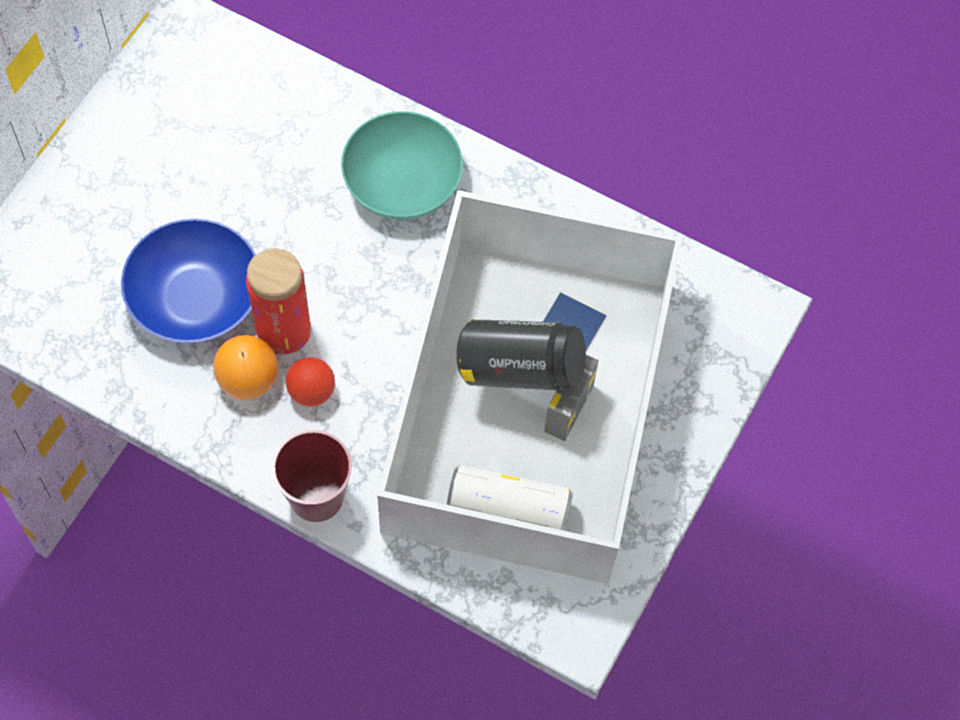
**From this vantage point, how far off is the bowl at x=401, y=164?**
226 cm

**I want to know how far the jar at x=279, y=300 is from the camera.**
203 cm

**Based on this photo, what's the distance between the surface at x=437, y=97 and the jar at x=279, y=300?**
135 cm

